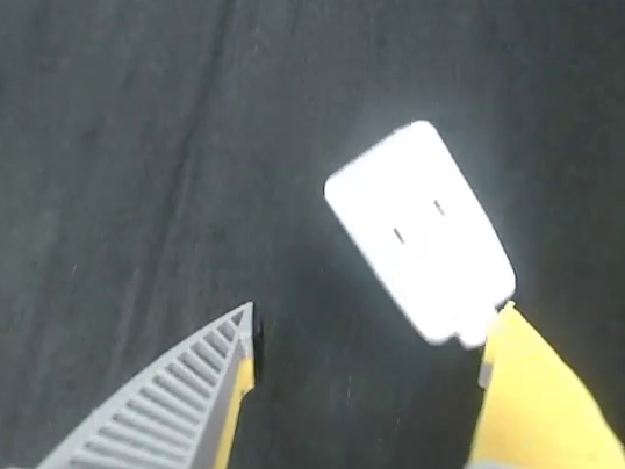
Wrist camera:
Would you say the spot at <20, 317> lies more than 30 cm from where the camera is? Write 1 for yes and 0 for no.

0

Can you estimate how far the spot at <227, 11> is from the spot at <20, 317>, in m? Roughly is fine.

About 0.10 m

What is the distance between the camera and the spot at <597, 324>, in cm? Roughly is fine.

About 15 cm

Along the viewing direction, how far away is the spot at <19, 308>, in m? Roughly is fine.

About 0.14 m

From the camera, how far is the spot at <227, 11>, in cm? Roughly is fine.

About 13 cm

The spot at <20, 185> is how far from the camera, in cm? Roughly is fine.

About 13 cm

